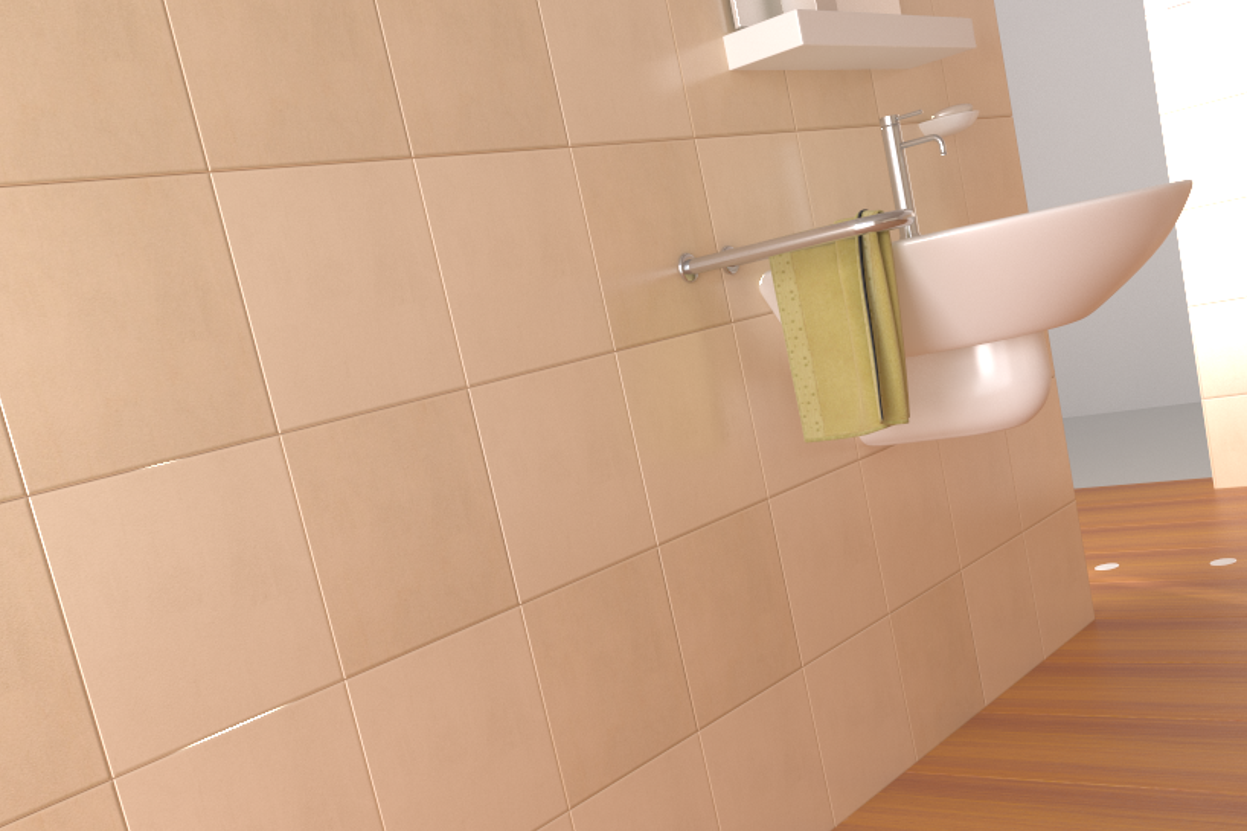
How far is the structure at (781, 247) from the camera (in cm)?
184.4
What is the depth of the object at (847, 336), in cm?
190.6
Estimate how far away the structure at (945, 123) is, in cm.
245.2
